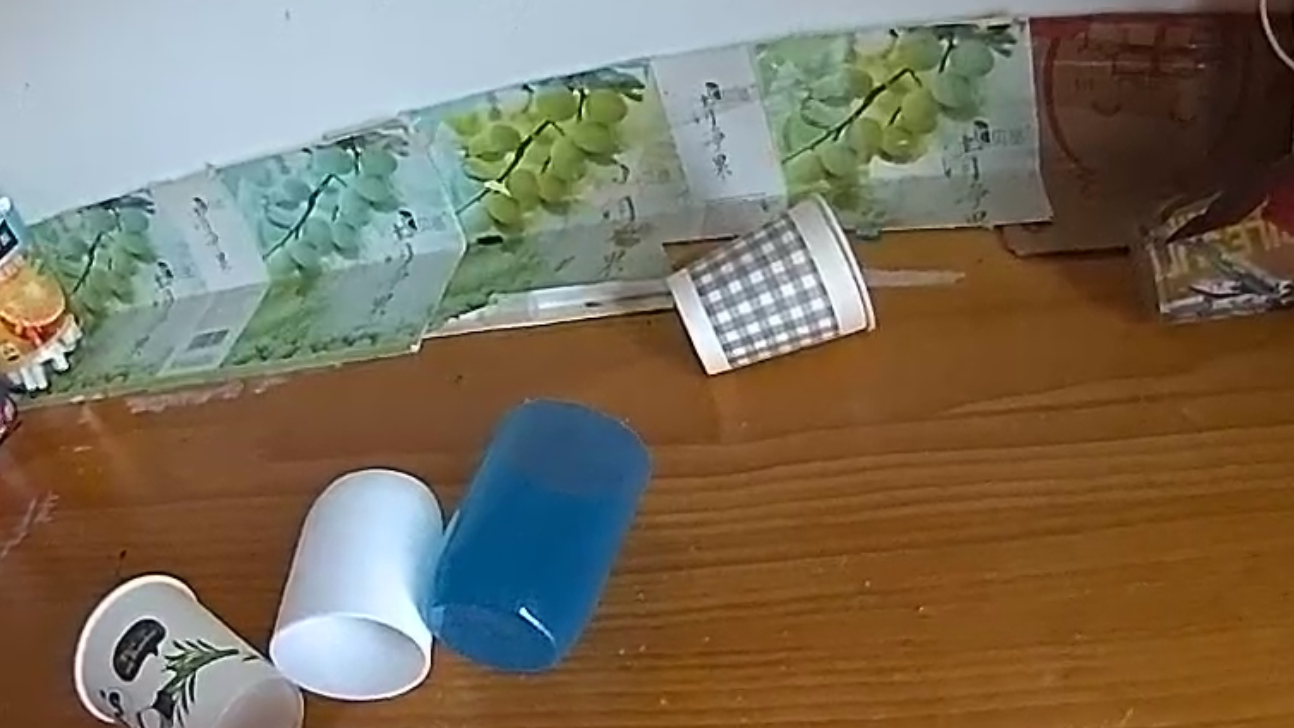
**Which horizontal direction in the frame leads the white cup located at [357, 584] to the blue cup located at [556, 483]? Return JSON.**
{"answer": "right"}

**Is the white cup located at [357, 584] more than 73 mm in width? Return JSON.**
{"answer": false}

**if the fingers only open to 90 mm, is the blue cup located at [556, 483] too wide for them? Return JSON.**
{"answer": false}

